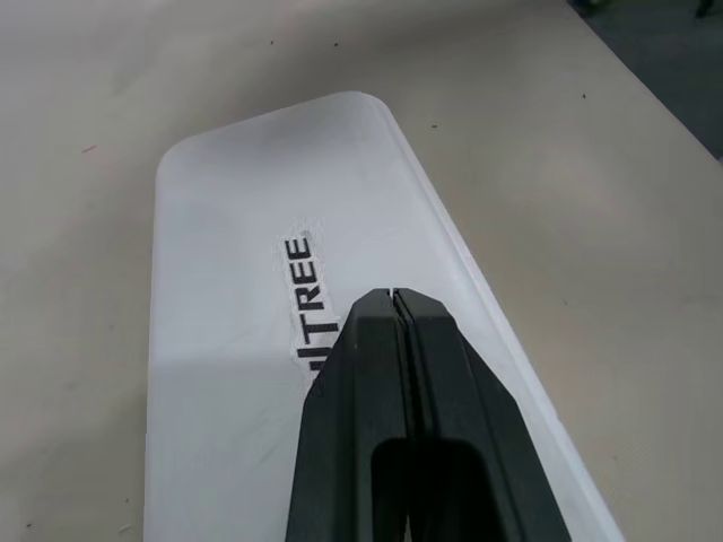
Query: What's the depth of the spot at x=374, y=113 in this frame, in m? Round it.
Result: Roughly 0.16 meters.
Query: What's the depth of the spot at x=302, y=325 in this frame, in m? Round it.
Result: Roughly 0.10 meters.
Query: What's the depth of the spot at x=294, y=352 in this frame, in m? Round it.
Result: Roughly 0.10 meters.
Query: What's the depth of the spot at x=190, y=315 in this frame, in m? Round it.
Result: Roughly 0.11 meters.
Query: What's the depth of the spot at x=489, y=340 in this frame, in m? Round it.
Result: Roughly 0.10 meters.
